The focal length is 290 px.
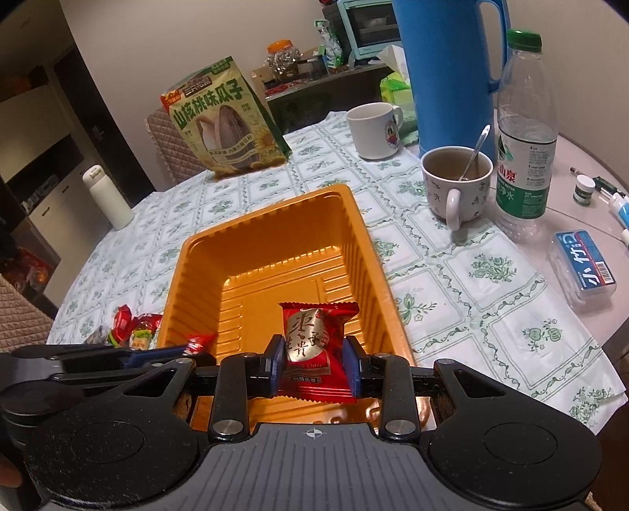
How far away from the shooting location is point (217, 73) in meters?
0.424

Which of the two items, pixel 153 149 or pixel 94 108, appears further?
pixel 94 108

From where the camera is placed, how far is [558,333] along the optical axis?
0.186 metres

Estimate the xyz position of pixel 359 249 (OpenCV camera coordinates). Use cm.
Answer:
(4.0, -2.0, 25.4)

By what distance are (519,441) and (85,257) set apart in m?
2.915

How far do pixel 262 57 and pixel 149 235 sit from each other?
1071mm

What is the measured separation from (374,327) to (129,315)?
1.136ft

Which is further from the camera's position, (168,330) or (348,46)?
(348,46)

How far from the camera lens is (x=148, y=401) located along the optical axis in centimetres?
6.0

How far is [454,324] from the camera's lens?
0.785 feet

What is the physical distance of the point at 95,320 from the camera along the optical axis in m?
0.421

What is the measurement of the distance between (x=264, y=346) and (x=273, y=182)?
1.119 feet

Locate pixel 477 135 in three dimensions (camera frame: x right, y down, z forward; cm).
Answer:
(23.1, -19.3, 33.4)

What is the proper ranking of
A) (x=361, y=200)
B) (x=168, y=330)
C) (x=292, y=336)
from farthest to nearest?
(x=361, y=200) → (x=168, y=330) → (x=292, y=336)

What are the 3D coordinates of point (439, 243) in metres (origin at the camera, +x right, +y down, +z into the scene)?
(0.140, -0.032, 0.306)

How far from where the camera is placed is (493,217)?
304 mm

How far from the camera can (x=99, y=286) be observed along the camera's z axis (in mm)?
499

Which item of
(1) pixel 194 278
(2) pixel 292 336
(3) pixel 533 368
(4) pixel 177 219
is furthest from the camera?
(4) pixel 177 219

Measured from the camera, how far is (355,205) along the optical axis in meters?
0.293

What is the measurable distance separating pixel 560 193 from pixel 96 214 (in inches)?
130.06

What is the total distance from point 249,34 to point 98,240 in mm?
2355

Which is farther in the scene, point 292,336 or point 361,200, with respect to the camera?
point 361,200

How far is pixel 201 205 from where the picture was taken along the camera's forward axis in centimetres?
55.9
